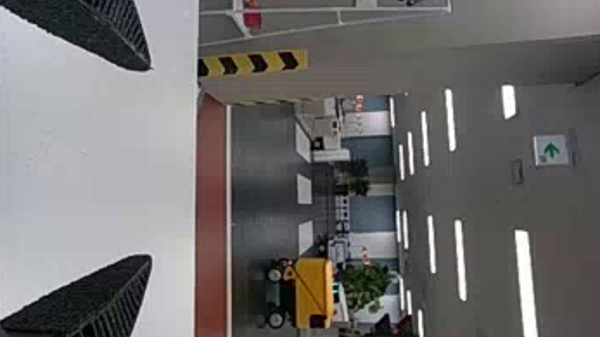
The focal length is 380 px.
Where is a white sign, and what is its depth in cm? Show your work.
Position in the image: (548, 144)
Edge pixels: (535, 150), (568, 150)
Apparent span = 568 - 535 = 33 px
Actual span ~ 23.6 cm
Distance from the camera = focal length * actual span / apparent span = 380 * 23.6 / 33 = 271.8 cm
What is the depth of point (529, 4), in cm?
206.0
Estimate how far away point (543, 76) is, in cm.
257.7
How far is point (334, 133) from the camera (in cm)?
928.9
